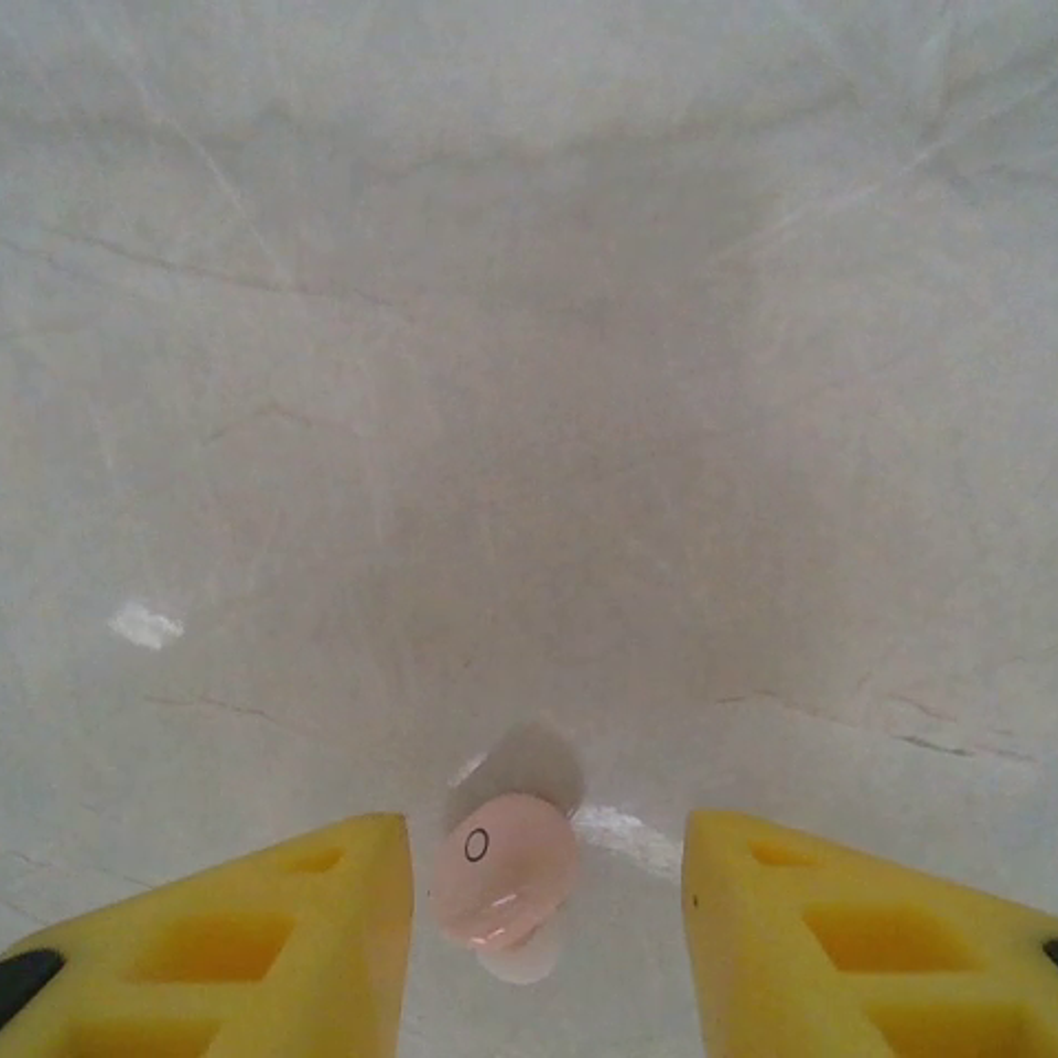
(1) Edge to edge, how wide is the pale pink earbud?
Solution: 1.6cm.
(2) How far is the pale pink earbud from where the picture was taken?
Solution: 10.5cm.
